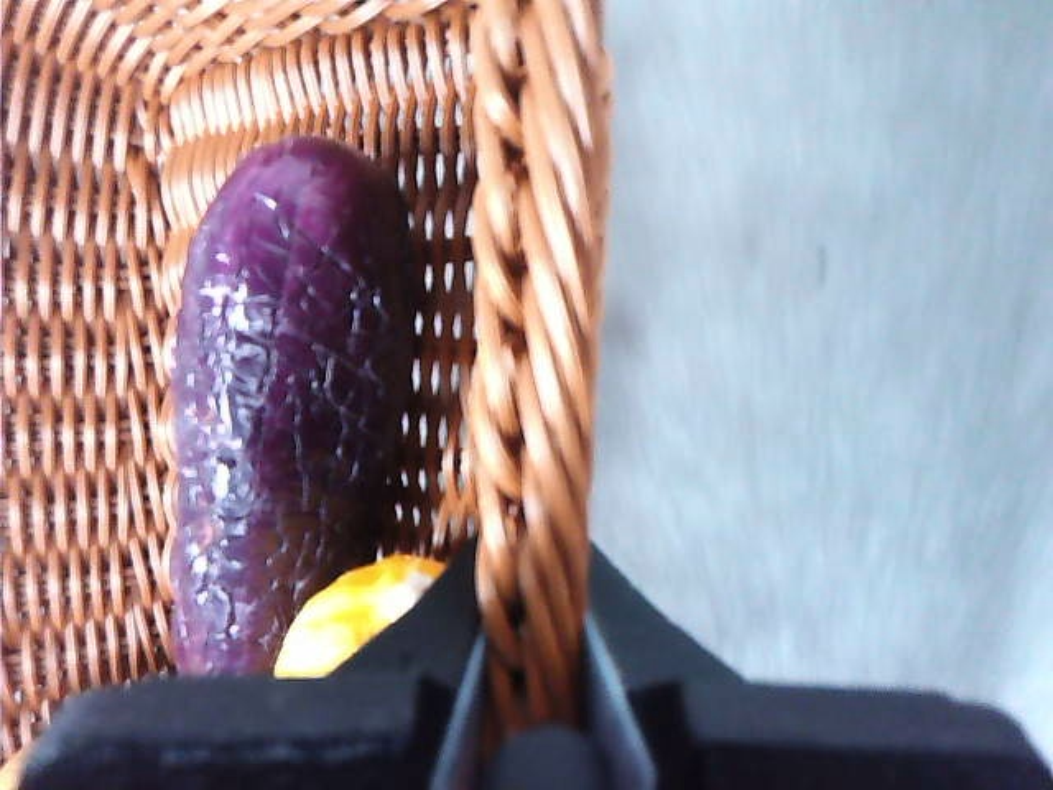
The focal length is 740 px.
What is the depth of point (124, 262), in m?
0.226
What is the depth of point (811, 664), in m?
0.231
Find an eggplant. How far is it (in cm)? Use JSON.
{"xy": [288, 397], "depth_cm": 15.3}
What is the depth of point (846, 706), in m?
0.057
